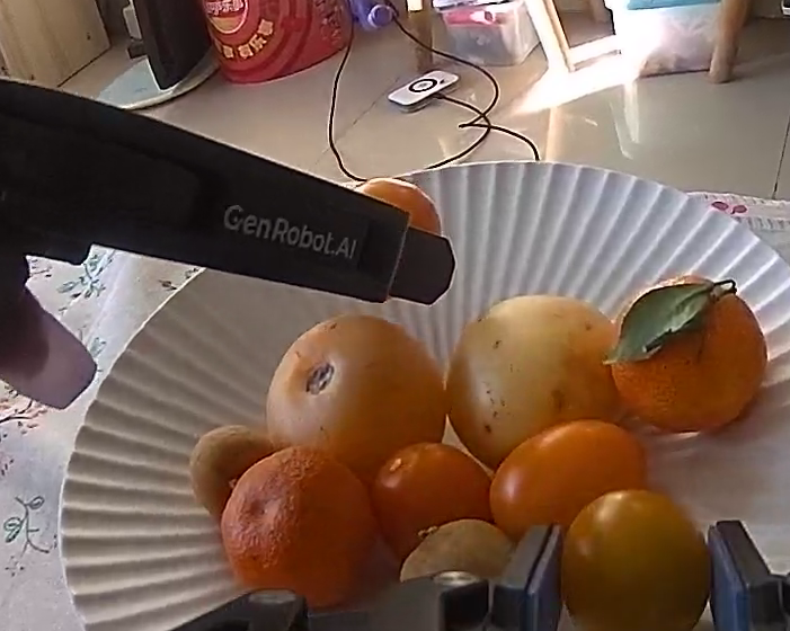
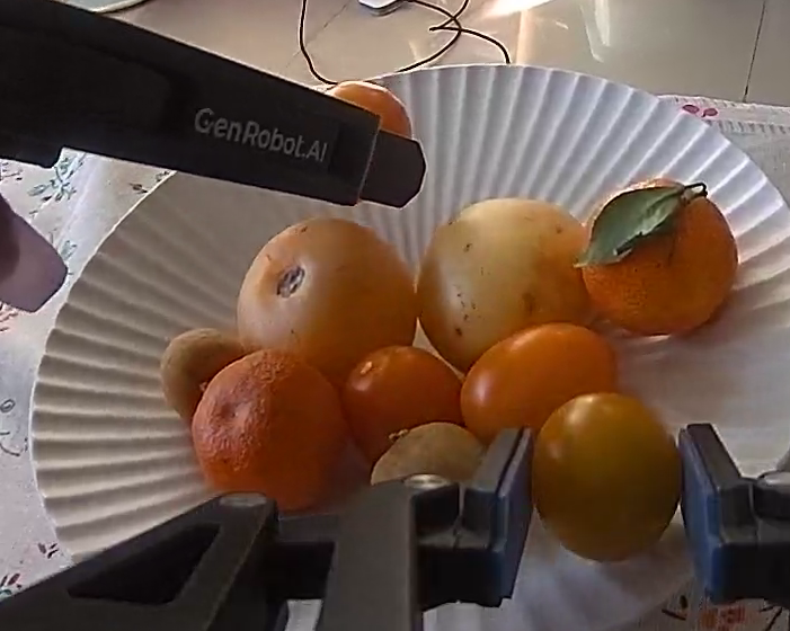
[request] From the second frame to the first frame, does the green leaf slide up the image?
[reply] no
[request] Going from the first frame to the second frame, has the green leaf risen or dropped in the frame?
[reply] risen
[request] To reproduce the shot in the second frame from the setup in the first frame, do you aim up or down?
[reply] down
